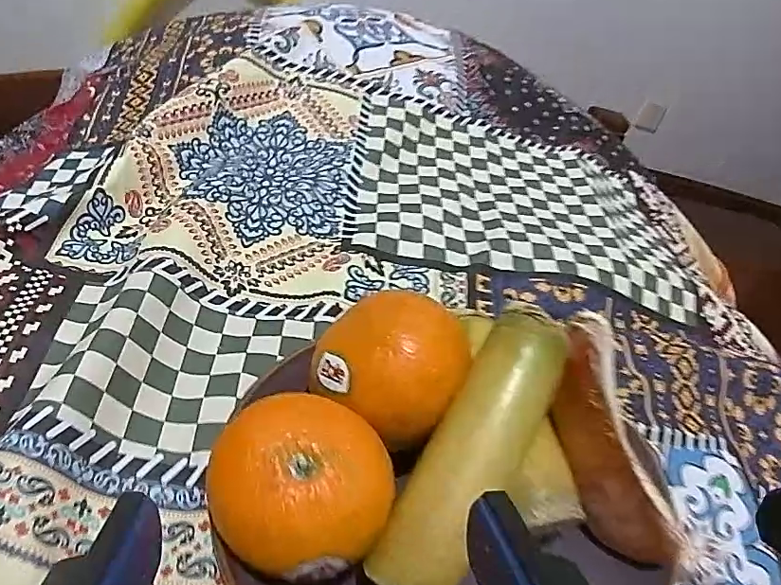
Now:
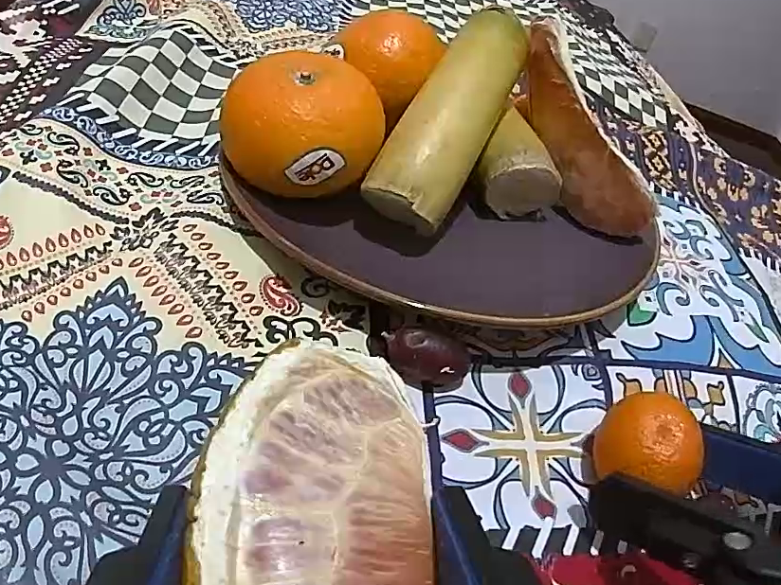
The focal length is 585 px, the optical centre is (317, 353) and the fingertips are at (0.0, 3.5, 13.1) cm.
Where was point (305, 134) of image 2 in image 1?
[303, 546]
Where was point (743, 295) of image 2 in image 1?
[757, 573]
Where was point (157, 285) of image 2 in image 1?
out of view
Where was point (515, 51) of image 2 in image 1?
[551, 377]
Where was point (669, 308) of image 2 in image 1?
out of view
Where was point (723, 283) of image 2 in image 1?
[738, 566]
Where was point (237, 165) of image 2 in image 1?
[229, 543]
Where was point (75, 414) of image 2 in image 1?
out of view
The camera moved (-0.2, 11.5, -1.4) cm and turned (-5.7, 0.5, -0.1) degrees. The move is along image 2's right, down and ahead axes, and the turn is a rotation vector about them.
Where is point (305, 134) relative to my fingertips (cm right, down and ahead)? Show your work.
Same point in image 1: (303, 546)
Lens distortion: small
With the camera's turn undone = (303, 546) rotated by (5.7, -0.5, 0.1) degrees = (298, 483)
Disparity in y = 483 − 134 = 349 px
Pixels from centre = 483 − 353 = 130 px
Depth = (focal length × move down − pixels from centre × move ahead) ÷ disparity = (585 × 11.5 − 130 × (-1.4)) ÷ 349 = (6727.5 − (-182)) ÷ 349 = 6909.5 ÷ 349 = 19.8 cm
Right of the camera ≈ -0.4 cm
Down from the camera ≈ -7.8 cm
Offset = (right, down, depth) − fingertips = (-0.4, -7.8, 19.8) − (0.0, 3.5, 13.1) = (-0.4, -11.3, 6.7) cm
Would closing now pinch that exact spot? no
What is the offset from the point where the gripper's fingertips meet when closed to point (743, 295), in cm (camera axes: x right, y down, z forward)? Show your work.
Same point in image 1: (757, 573)
Lens distortion: too large to triangulate
Depth by eye ≈ 23.5 cm
Right of the camera ≈ 21.4 cm
Down from the camera ≈ -2.9 cm
Offset = (right, down, depth) − fingertips = (21.4, -2.9, 23.5) − (0.0, 3.5, 13.1) = (21.4, -6.4, 10.4) cm
Would closing now pinch that exact spot? no
